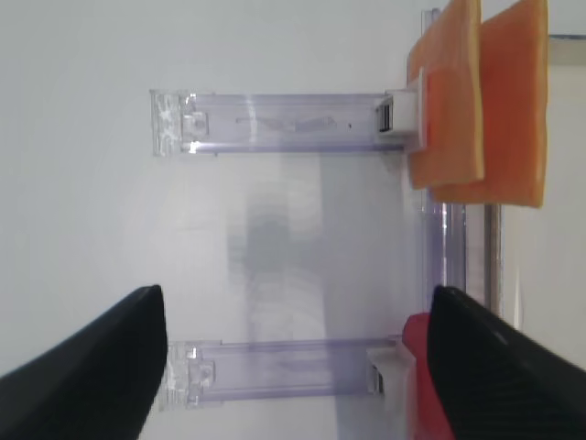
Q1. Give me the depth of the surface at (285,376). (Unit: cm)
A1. 28.1 cm.

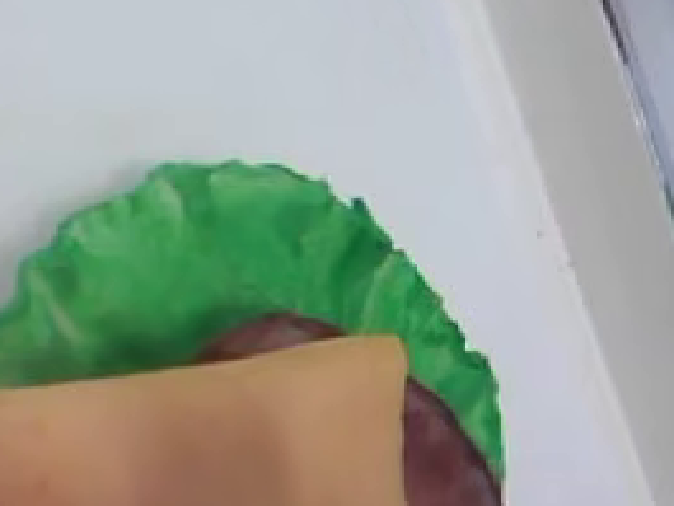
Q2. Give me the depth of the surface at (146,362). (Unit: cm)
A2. 21.0 cm.

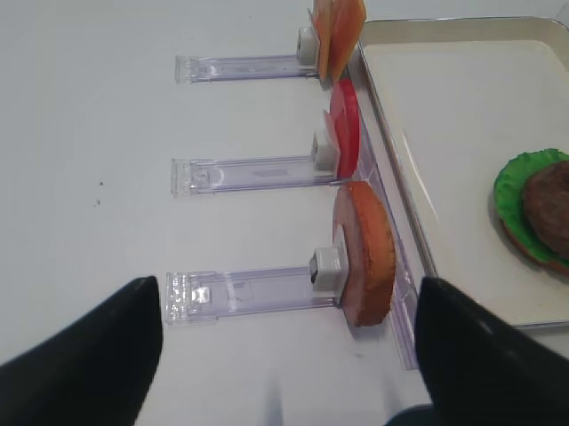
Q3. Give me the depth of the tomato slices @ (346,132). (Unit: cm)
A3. 34.3 cm.

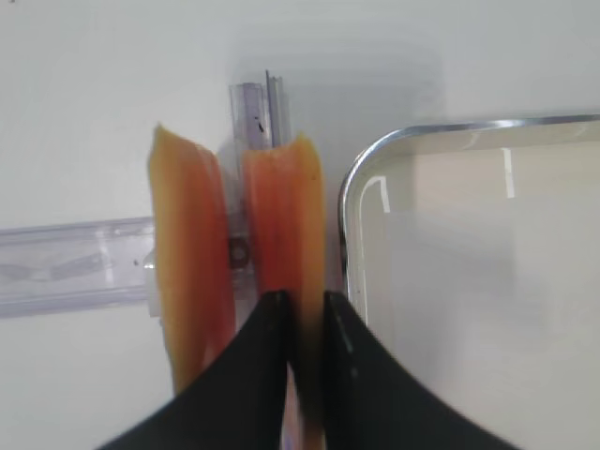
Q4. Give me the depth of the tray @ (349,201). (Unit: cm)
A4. 18.5 cm.

